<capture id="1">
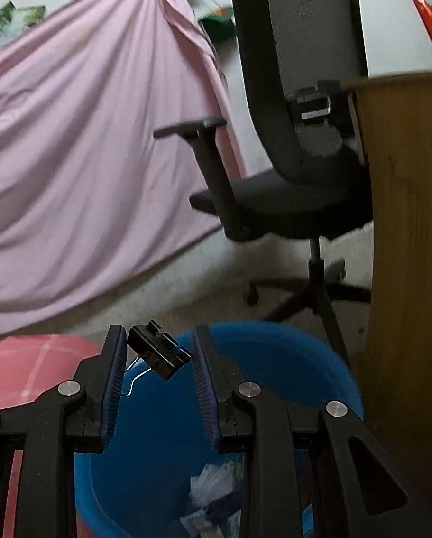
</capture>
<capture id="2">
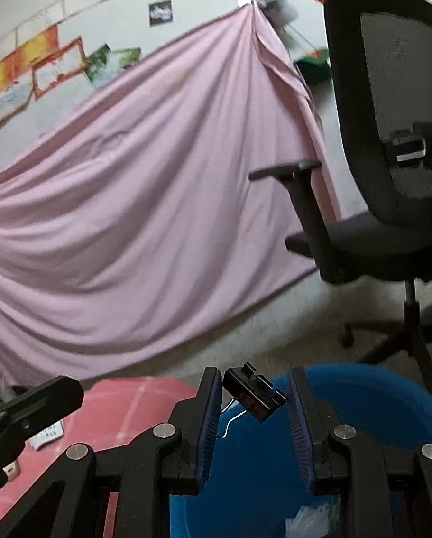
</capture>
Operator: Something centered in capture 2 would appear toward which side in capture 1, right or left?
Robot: left
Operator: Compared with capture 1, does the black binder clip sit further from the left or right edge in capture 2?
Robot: left
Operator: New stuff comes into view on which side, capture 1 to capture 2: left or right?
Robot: left
